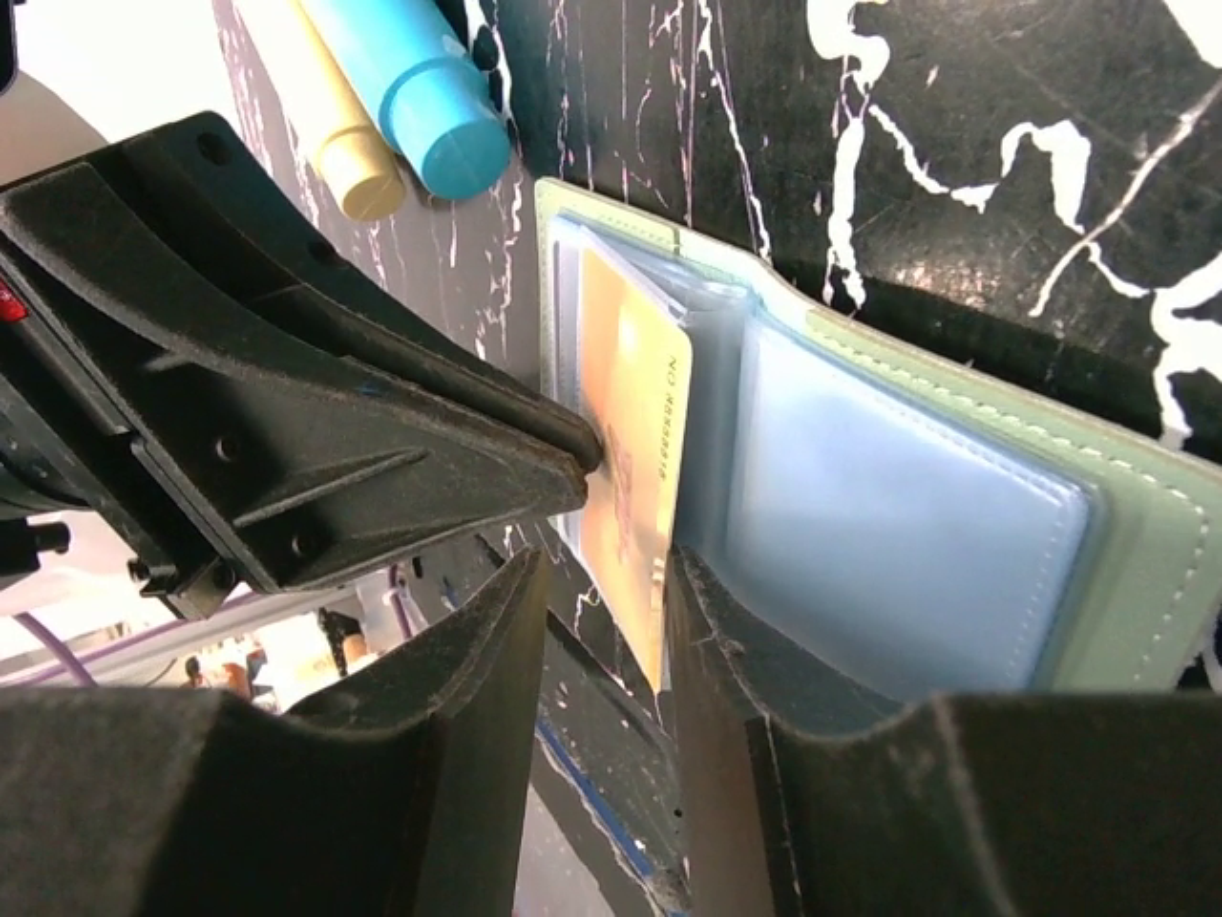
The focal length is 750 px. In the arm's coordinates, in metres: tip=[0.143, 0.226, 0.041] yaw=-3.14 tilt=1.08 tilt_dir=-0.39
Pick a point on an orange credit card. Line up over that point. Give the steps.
Orange credit card: at (634, 362)
Spot straight below the gripper: (654, 548)
Gap right in the image ≈ -0.009 m
Gap up in the image ≈ 0.038 m
Image right, in the arm's axes = (cos(yaw), sin(yaw)) = (cos(-3.14), sin(-3.14)) = (-1.000, -0.002)
Image up, in the arm's axes = (-sin(yaw), cos(yaw)) = (0.002, -1.000)
Move = gap right × image right + gap up × image up = -0.009 × (-1.000, -0.002) + 0.038 × (0.002, -1.000) = (0.009, -0.038) m
Target = tip + move = (0.143, 0.226) + (0.009, -0.038) = (0.152, 0.188) m
Length of the move = √(0.009² + (-0.038)²) = 0.039 m
Lined up before the move (within 0.02 m)? 0.039 ≥ 0.02, so no
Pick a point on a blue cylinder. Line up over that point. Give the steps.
Blue cylinder: at (417, 85)
Spot straight below the gripper: (654, 548)
Gap right in the image ≈ -0.100 m
Gap up in the image ≈ 0.081 m
Image right, in the arm's axes = (cos(yaw), sin(yaw)) = (cos(-3.14), sin(-3.14)) = (-1.000, -0.002)
Image up, in the arm's axes = (-sin(yaw), cos(yaw)) = (0.002, -1.000)
Move = gap right × image right + gap up × image up = -0.100 × (-1.000, -0.002) + 0.081 × (0.002, -1.000) = (0.100, -0.081) m
Target = tip + move = (0.143, 0.226) + (0.100, -0.081) = (0.243, 0.145) m
Length of the move = √(0.100² + (-0.081)²) = 0.129 m
Lined up before the move (within 0.02 m)? 0.129 ≥ 0.02, so no
